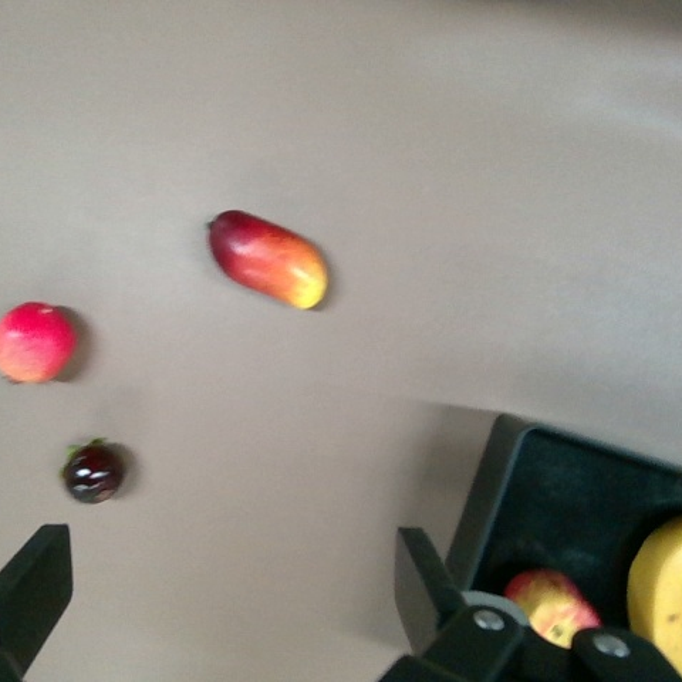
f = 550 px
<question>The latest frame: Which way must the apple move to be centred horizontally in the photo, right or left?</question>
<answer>left</answer>
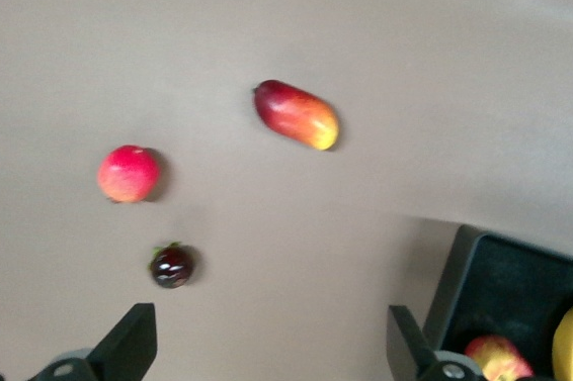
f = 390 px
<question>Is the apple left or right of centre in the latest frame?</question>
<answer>right</answer>
